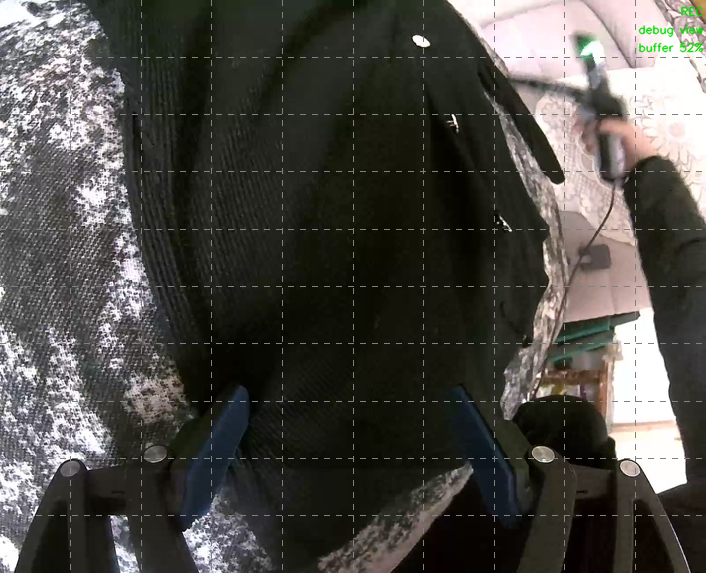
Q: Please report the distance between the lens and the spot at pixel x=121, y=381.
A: 0.078 metres.
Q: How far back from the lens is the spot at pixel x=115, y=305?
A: 0.079 metres.
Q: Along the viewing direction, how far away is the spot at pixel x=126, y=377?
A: 0.080 metres.
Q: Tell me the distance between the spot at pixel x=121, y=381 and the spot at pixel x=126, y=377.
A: 0.003 metres.
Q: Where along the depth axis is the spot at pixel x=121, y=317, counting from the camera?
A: 0.080 metres.
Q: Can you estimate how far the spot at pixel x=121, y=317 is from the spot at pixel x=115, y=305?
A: 0.005 metres.
